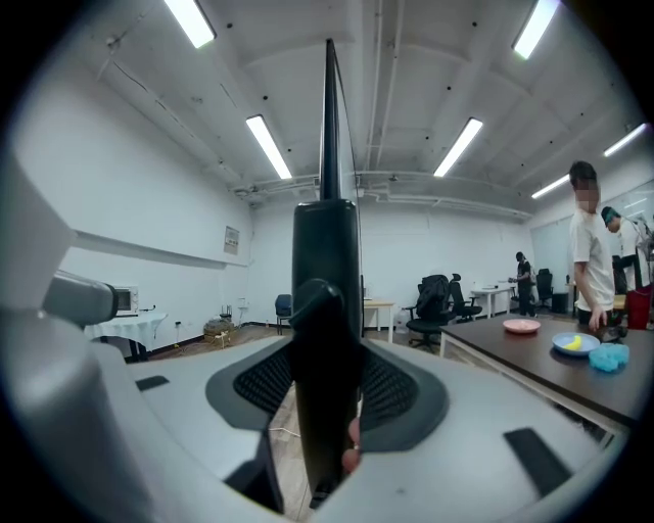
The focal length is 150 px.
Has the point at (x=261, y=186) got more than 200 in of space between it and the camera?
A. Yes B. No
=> B
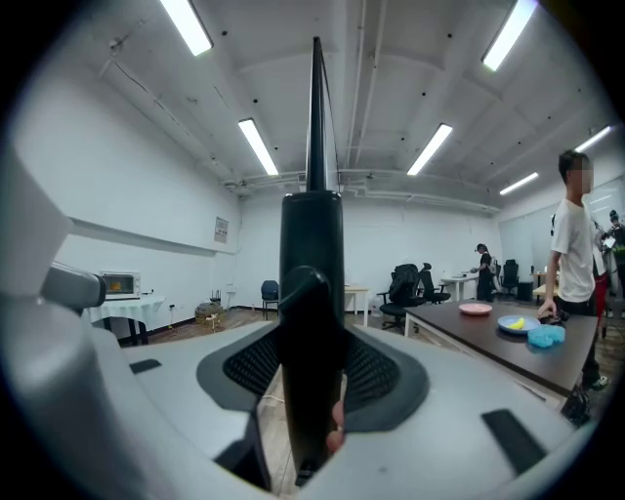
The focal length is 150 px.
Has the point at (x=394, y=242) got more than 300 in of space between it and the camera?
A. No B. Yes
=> A
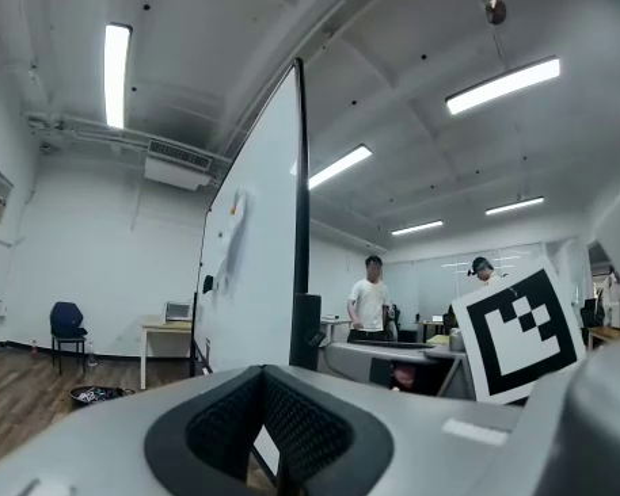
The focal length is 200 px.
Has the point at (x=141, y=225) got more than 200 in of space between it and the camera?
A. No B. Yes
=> A
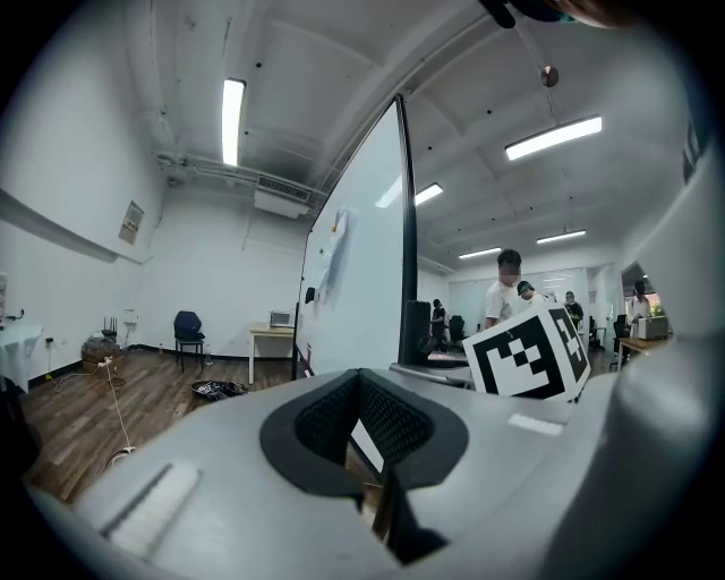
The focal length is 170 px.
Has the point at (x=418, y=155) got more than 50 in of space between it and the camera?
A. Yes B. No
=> A
